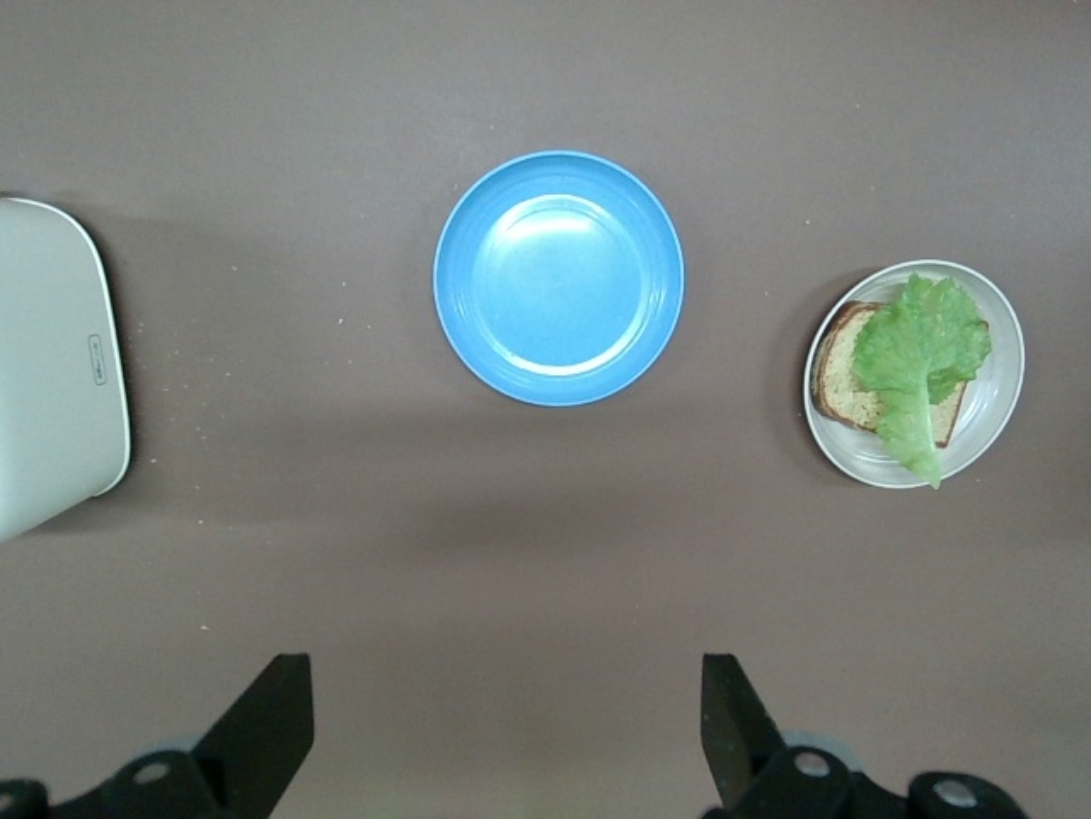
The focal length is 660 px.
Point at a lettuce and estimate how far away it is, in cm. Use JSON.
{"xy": [923, 345], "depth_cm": 53.7}
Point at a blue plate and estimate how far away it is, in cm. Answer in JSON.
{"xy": [558, 255], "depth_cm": 53.5}
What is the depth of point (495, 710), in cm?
63.0
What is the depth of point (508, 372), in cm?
54.8
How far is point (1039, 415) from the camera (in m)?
0.611
